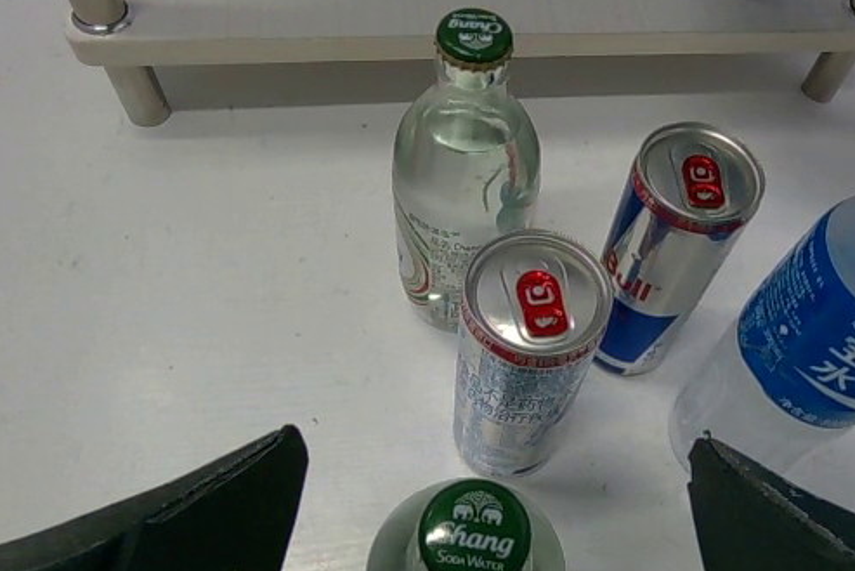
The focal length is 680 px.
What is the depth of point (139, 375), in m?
0.341
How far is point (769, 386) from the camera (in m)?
0.261
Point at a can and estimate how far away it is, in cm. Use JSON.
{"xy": [694, 184], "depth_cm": 26.2}
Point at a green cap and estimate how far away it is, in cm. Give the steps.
Pixel: (476, 526)
Endpoints: (418, 537), (529, 537)
Size in the image = 529 − 418 = 111 px
Real size ≈ 2.6 cm
Depth = focal length × real size / size in the image = 680 × 2.6 / 111 = 15.9 cm
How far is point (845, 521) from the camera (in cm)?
9.6
